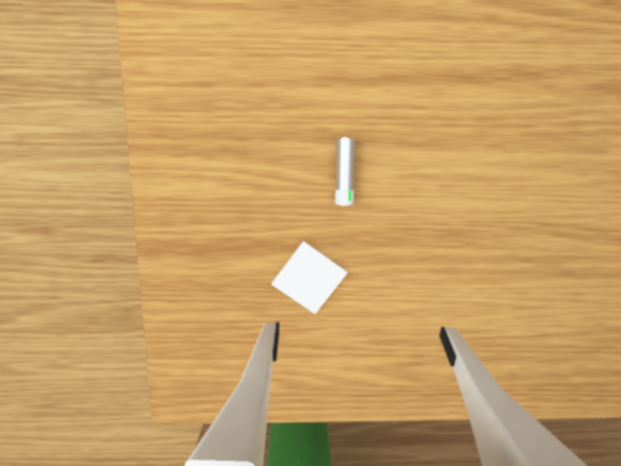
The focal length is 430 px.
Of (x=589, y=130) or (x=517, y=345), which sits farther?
(x=517, y=345)

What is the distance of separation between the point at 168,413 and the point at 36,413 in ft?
3.549

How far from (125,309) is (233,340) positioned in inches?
34.22

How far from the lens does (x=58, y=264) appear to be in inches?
46.58

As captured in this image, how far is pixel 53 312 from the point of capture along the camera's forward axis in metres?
1.215

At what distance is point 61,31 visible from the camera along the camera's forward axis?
1048 millimetres

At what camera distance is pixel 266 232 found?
1.474ft

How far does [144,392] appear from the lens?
50.53 inches

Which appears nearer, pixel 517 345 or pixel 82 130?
pixel 517 345

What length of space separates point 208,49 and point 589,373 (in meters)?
0.550

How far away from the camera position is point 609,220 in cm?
45.9

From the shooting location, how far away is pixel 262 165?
17.05 inches

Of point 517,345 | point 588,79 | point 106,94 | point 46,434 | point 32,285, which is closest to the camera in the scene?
point 588,79

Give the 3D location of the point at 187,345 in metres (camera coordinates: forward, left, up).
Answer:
(0.476, 0.136, -0.124)

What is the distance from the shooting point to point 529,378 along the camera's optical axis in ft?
1.643

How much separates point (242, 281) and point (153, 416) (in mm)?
196

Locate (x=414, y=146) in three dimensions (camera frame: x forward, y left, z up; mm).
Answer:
(434, -105, 88)
